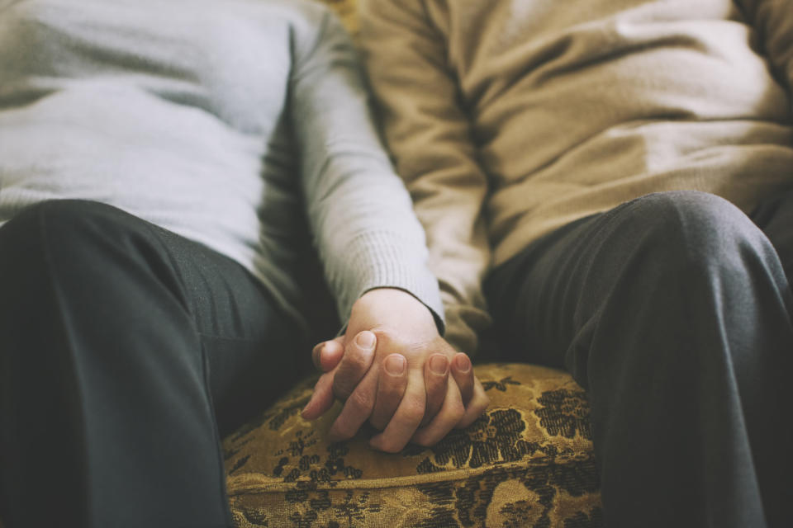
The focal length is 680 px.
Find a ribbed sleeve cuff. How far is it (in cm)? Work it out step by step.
Location: (386, 273)
Edge pixels: (344, 262), (437, 285)
Size in the image = √((437 - 344)² + (285 - 262)²) = 96 px
Real size ≈ 9.0 cm
Distance from the camera = focal length × real size / size in the image = 680 × 9.0 / 96 = 63.8 cm
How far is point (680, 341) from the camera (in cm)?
44.3
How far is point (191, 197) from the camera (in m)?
0.68
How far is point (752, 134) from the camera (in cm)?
69.7
